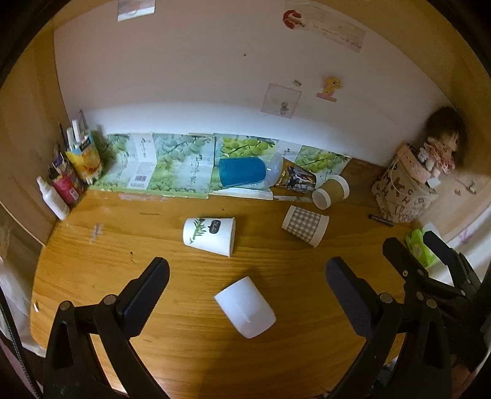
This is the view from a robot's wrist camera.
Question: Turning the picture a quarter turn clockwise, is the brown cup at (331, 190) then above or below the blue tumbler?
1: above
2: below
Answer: 2

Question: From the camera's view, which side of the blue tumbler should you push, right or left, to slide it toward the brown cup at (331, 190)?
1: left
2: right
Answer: 1

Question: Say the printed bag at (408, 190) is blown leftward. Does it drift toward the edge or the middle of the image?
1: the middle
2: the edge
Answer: 1

